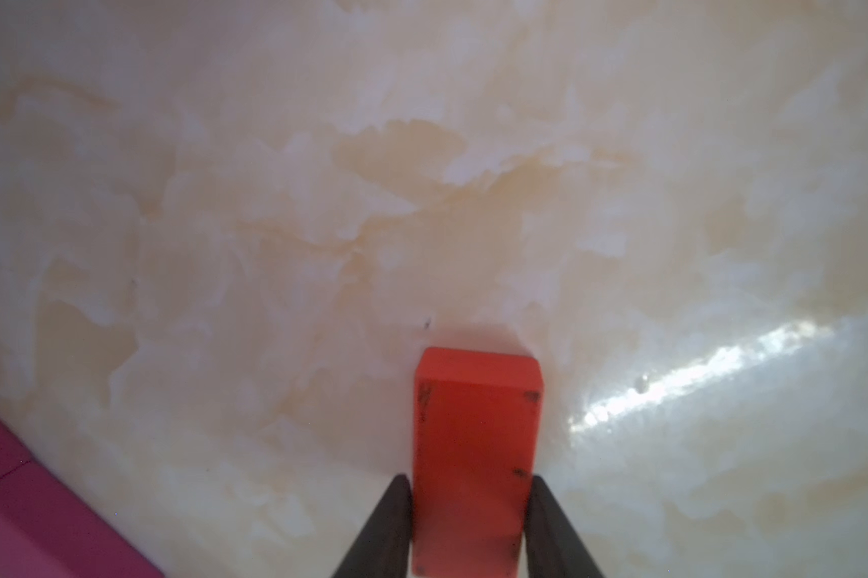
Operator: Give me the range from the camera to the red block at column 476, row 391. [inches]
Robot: 3 inches
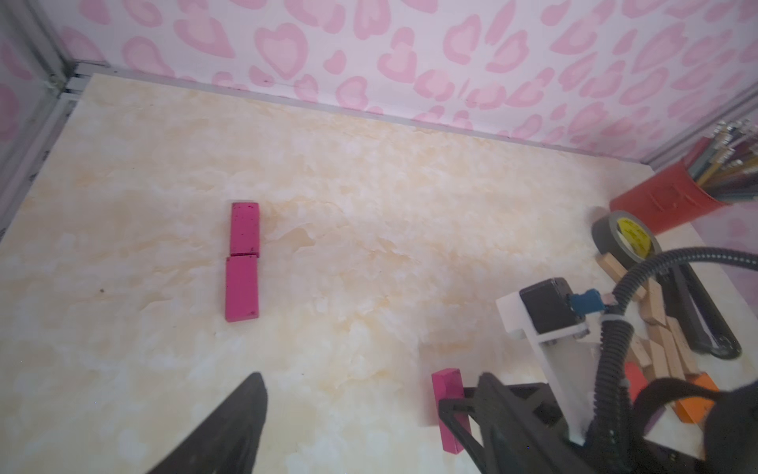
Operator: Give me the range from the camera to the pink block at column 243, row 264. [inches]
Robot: 11 inches
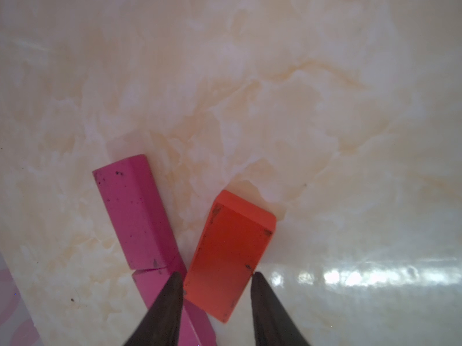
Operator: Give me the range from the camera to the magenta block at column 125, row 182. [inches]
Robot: 4 inches
